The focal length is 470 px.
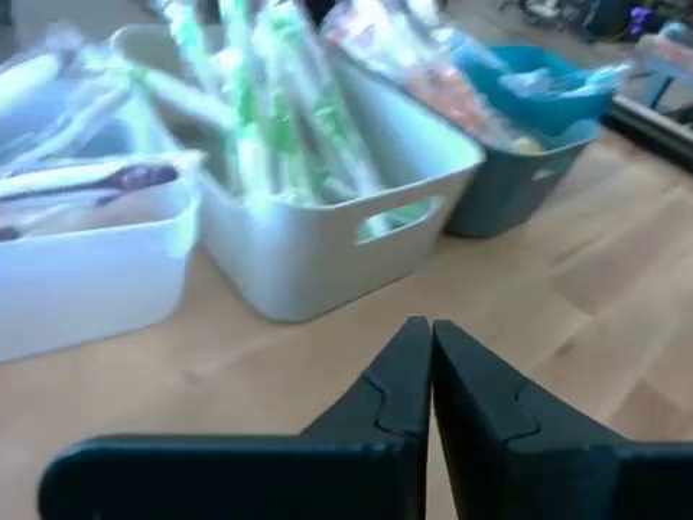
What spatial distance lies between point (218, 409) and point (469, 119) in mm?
278

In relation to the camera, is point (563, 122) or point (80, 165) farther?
point (563, 122)

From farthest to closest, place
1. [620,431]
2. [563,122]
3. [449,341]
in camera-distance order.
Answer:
[563,122]
[620,431]
[449,341]

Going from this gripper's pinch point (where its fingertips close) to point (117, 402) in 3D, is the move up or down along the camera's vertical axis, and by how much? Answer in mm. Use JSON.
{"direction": "down", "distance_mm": 39}

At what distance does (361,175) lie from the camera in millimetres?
281

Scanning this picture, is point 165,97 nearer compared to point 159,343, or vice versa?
point 159,343

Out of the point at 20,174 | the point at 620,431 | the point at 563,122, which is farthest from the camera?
the point at 563,122

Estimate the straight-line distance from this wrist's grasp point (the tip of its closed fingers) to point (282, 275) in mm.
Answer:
128

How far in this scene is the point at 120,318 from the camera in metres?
0.22

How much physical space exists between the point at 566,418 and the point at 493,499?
1.5 cm

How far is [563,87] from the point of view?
1.560 feet

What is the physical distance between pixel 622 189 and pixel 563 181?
7.4 cm

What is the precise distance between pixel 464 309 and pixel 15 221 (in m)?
0.22

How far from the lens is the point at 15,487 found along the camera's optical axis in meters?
0.17

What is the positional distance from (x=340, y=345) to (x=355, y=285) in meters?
0.04

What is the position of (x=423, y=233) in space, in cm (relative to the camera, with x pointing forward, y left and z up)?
(26.7, -4.5, 1.5)

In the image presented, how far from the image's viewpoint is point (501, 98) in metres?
0.40

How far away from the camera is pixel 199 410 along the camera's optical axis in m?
0.20

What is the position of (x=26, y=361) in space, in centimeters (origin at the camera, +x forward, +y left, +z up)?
(20.7, 13.5, -4.3)

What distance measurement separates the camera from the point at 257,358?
0.23 meters

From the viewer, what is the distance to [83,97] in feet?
0.79

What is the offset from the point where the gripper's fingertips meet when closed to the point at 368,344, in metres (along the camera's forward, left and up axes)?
(0.141, 0.007, -0.025)

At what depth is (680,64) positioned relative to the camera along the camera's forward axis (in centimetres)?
131.7

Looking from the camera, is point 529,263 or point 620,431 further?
point 529,263

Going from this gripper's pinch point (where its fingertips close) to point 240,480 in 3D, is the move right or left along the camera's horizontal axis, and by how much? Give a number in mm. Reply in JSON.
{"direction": "left", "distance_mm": 27}

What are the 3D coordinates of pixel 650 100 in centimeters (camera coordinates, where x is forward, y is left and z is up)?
(141.0, -96.8, 50.9)

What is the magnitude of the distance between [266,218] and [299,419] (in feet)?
0.29
